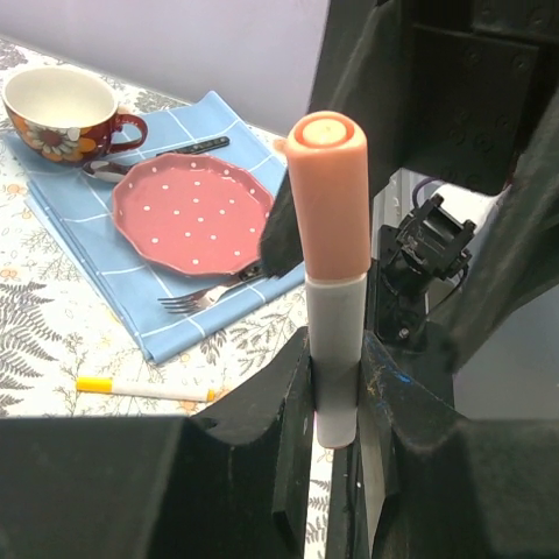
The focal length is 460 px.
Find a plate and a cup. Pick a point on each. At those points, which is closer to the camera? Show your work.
Plate: pixel (192, 210), depth: about 56.6 cm
Cup: pixel (58, 128), depth: about 47.7 cm
Depths: 47.7 < 56.6
Closer to the camera: cup
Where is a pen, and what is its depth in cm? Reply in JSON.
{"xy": [332, 349], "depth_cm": 11.7}
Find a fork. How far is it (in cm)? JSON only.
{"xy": [210, 297], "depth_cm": 50.8}
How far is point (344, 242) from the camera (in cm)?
9.0
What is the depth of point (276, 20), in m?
0.639
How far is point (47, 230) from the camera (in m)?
0.494
